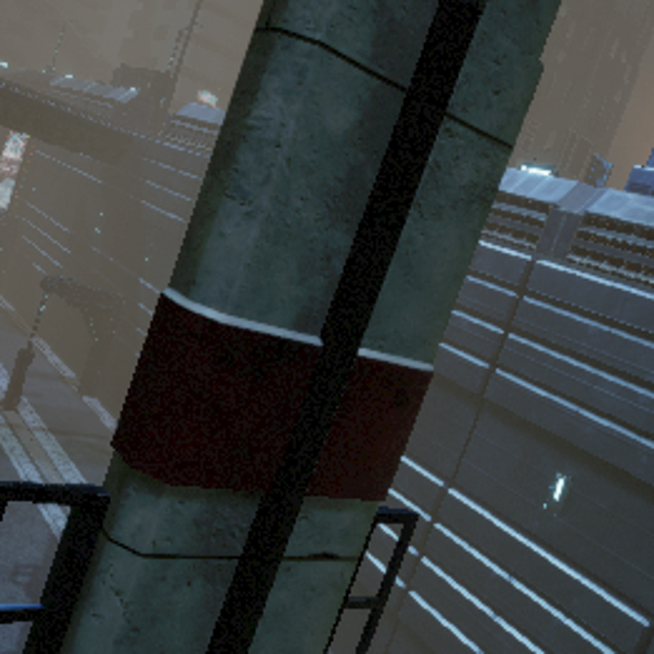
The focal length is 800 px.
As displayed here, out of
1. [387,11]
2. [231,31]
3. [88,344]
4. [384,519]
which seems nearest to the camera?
[387,11]

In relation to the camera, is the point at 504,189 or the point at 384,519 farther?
the point at 504,189

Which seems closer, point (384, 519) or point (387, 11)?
point (387, 11)

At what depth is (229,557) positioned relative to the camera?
5626 mm

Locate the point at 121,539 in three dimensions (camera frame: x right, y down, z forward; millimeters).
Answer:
(-1335, 1387, 5264)

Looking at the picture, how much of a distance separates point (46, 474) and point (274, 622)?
2293cm

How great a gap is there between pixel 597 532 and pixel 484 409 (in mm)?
4144

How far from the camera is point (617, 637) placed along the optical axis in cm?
1566

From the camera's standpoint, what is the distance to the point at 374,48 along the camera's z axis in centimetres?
504

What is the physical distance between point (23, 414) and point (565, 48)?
3428cm

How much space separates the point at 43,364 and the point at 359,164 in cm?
3681

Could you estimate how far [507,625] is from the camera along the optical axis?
58.2ft

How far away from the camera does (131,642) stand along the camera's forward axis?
5.38m

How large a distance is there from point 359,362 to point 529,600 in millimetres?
13626

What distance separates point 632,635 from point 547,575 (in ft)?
7.16

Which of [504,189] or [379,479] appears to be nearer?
[379,479]

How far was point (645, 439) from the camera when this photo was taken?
634 inches

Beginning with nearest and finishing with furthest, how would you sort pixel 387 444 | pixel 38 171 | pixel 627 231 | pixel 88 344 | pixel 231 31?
pixel 387 444 → pixel 627 231 → pixel 88 344 → pixel 38 171 → pixel 231 31

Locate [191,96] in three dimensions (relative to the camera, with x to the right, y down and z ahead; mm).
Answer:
(-11833, -20288, 70983)

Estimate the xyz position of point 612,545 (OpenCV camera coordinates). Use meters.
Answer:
(5.90, 4.49, 16.34)

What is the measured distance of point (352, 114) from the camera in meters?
5.09

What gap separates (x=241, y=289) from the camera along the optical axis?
5.03 metres

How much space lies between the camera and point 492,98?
570cm
